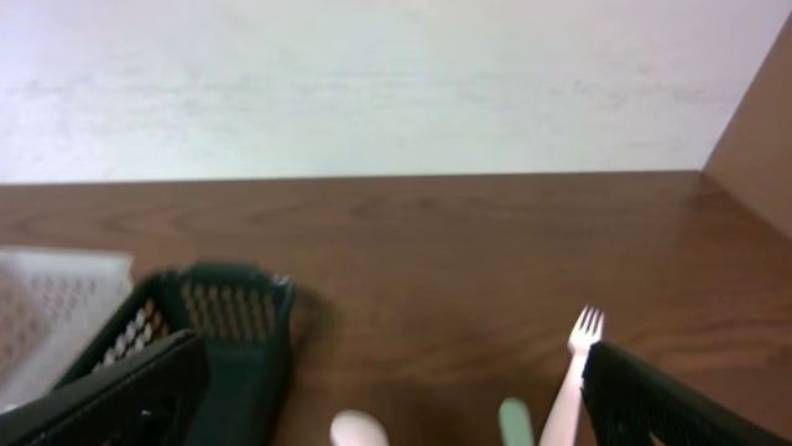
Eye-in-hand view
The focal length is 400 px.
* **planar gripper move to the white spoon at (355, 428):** left: 1 in; down: 8 in
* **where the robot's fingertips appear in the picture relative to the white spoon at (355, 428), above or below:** above
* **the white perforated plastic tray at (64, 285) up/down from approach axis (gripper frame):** down: 5 in
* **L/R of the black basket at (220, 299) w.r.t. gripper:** left
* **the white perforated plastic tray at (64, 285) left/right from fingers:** left: 11 in
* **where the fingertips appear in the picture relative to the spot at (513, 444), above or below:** above
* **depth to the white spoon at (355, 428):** 12 in
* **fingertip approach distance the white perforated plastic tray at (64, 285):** 9 in
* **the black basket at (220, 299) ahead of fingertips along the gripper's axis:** 8 in
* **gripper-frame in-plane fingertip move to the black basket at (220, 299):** left: 6 in; down: 5 in
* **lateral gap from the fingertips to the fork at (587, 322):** right: 7 in
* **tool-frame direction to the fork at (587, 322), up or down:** down
